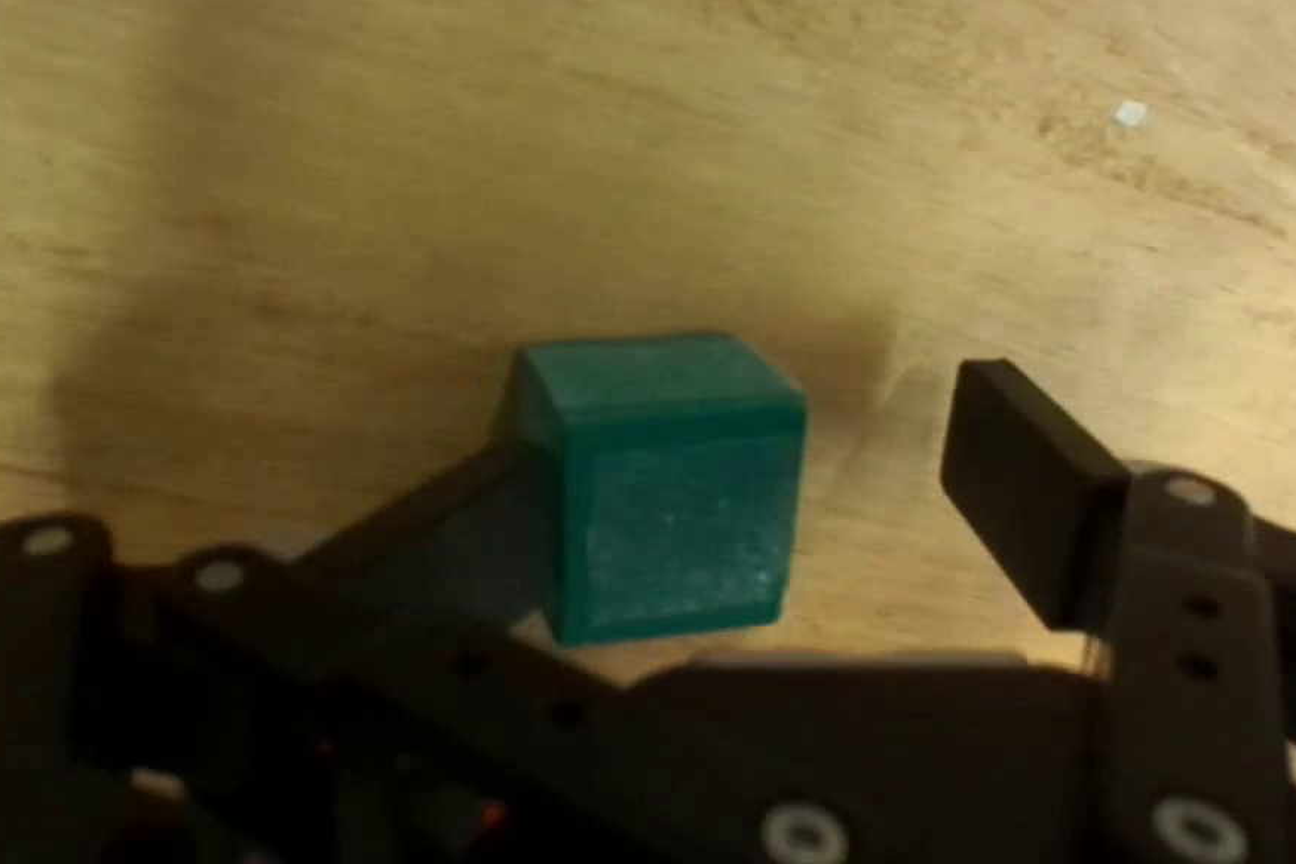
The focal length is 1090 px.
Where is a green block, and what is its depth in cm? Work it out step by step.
Pixel: (682, 506)
Endpoints: (650, 337), (679, 634)
Size in pixels = √((679 − 650)² + (634 − 337)²) = 298 px
Physical size ≈ 4.0 cm
Depth = focal length × physical size / size in pixels = 1090 × 4.0 / 298 = 14.6 cm
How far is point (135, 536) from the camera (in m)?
0.149
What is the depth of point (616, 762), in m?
0.076
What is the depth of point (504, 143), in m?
0.141
